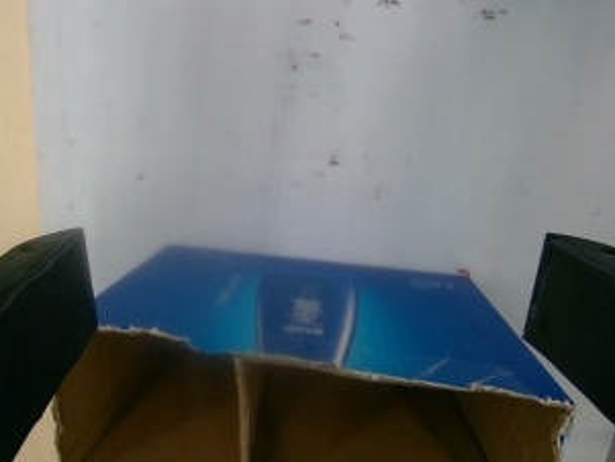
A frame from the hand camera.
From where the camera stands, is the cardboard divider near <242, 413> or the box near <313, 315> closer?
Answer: the cardboard divider
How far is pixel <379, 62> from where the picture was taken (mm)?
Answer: 325 mm
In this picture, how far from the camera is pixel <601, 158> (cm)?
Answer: 33.9 cm
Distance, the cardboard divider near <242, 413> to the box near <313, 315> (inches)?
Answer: 2.7 in
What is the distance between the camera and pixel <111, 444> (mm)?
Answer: 268 mm
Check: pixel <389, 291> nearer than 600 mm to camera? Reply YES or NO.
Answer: YES
